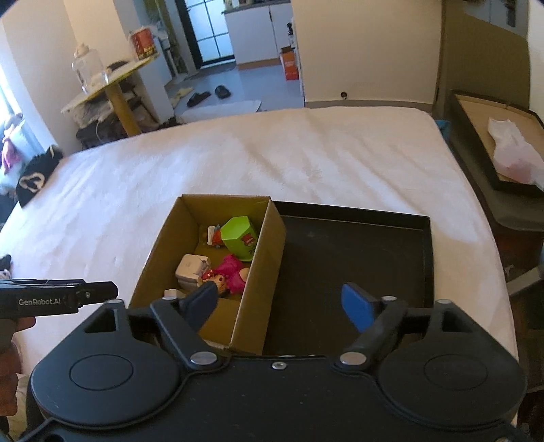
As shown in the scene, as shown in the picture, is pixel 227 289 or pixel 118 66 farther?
pixel 118 66

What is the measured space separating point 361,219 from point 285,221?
13.1 cm

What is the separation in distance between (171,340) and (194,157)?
639 mm

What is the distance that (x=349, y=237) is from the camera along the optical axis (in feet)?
1.29

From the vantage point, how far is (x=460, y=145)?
530 mm

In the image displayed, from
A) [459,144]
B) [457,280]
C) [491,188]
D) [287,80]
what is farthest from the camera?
[287,80]

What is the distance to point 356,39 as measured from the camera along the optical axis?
1182mm

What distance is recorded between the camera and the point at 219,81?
2404 mm

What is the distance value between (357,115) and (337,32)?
3.337ft

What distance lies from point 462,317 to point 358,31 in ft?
5.43

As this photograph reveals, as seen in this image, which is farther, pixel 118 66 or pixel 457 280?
pixel 118 66

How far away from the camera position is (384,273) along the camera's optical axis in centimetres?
34.7

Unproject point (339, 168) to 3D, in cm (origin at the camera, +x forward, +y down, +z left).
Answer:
(51.4, -11.8, -12.8)

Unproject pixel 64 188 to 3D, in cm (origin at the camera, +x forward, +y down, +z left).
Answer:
(73.7, -14.6, 86.8)

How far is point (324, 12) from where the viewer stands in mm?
1076

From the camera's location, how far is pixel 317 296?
0.34 metres

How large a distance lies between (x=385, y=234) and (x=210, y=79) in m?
2.88

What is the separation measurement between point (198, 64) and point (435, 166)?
11.606 ft

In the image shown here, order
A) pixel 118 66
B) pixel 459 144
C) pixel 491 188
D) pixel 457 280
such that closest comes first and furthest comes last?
1. pixel 457 280
2. pixel 491 188
3. pixel 459 144
4. pixel 118 66

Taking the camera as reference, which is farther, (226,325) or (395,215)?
(395,215)

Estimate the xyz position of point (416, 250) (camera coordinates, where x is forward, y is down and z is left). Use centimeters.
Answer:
(35.7, 4.0, -21.8)

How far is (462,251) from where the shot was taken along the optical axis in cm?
33.7

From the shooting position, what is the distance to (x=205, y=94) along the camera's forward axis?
208.6 centimetres
